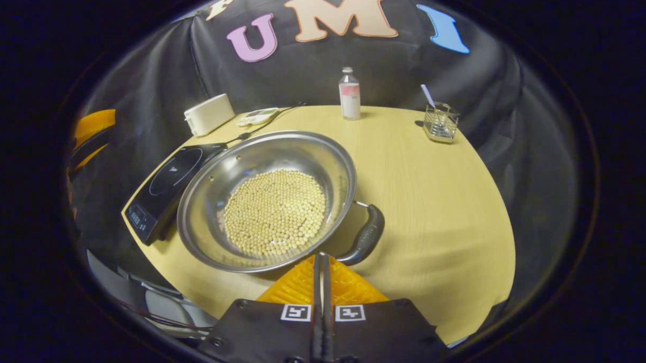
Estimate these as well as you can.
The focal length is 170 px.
Input: What is the distance between the camera and the spot at 231,150 (centimetres)?
Output: 29.9
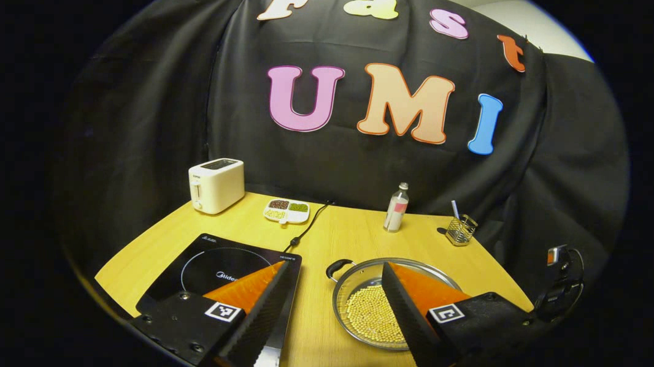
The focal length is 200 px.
Input: What is the distance between the camera and the spot at 178,147 (centimetres)?
Output: 58.5
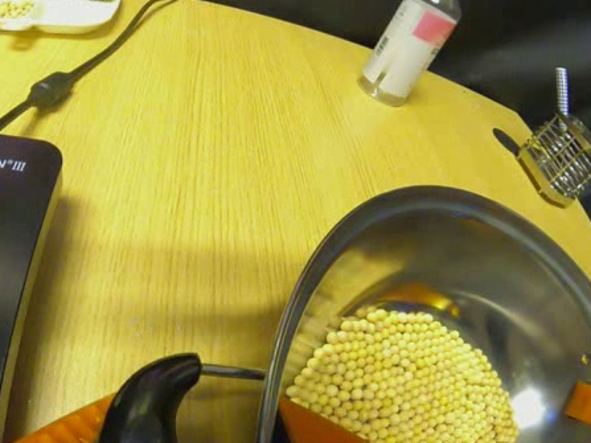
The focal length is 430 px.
Input: What is the distance between the camera and the spot at 328,73 (centimetres)?
Output: 43.0
